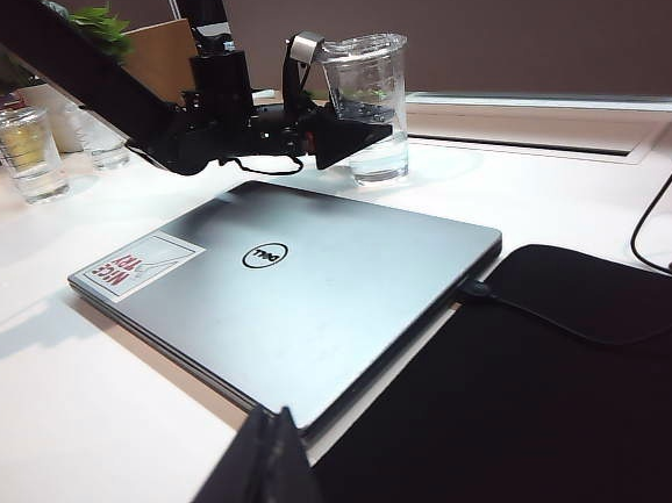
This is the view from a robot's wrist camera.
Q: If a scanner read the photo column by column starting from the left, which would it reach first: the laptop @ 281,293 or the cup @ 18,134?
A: the cup
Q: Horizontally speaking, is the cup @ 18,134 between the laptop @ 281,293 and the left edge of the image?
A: yes
